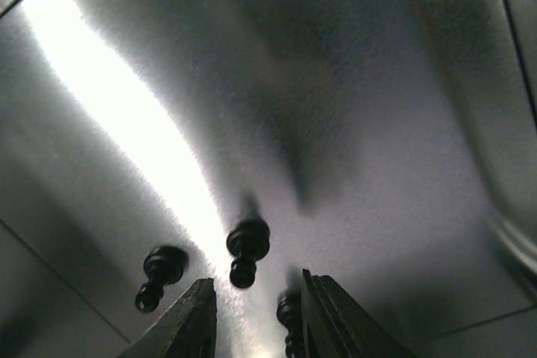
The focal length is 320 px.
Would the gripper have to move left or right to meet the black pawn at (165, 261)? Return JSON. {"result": "left"}
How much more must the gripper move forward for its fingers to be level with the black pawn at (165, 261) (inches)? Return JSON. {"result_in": 1.0}
